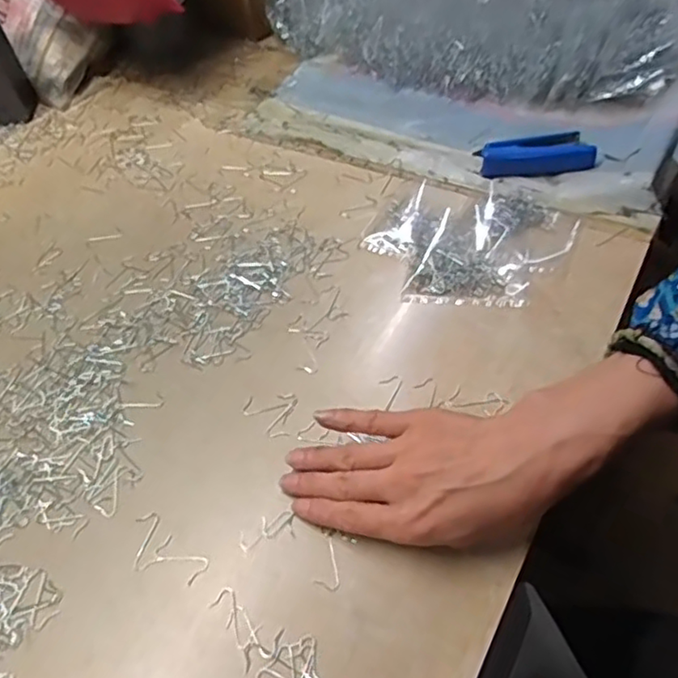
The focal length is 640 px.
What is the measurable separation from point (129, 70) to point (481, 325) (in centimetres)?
55.1

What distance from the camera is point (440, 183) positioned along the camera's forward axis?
1.927 feet

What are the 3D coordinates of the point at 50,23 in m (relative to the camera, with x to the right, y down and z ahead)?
(-0.320, -0.349, 0.712)

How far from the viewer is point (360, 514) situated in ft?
1.21

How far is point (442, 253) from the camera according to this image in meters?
0.52

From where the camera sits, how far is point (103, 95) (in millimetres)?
735

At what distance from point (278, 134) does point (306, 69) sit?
12.5 centimetres

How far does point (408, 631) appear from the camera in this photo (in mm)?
353

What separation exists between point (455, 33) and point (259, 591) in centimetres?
57.4

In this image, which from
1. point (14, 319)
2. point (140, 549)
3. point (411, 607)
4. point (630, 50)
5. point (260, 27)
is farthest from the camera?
point (260, 27)

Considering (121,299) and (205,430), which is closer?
(205,430)

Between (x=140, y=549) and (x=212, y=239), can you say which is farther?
(x=212, y=239)

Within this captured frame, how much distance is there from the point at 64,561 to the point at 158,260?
262 mm

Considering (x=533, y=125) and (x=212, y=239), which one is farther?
(x=533, y=125)

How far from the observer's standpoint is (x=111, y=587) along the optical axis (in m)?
0.39

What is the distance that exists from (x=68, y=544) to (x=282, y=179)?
1.218 feet

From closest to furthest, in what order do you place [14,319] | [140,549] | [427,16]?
[140,549], [14,319], [427,16]

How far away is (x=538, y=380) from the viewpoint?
1.477 feet

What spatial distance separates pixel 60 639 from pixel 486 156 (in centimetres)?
49.8

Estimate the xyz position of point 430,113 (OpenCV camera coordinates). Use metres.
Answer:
(0.095, -0.234, 0.668)

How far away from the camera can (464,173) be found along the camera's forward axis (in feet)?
1.94

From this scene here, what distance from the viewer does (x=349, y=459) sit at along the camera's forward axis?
0.39m

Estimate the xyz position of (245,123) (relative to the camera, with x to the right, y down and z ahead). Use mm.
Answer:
(-98, -227, 675)
